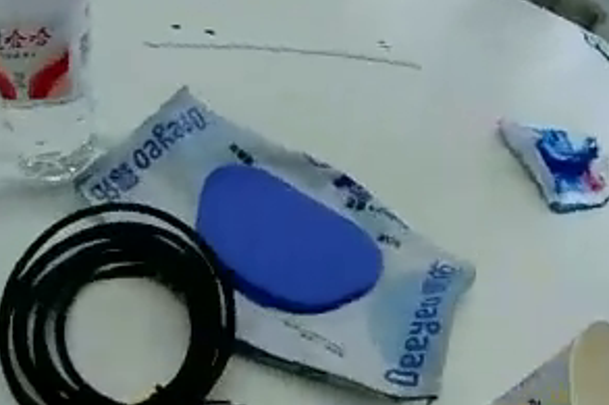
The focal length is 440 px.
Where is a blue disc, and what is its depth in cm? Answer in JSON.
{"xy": [292, 254], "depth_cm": 22.7}
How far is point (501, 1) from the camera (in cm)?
84.1
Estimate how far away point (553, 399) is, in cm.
13.2
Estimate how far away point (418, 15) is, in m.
0.556
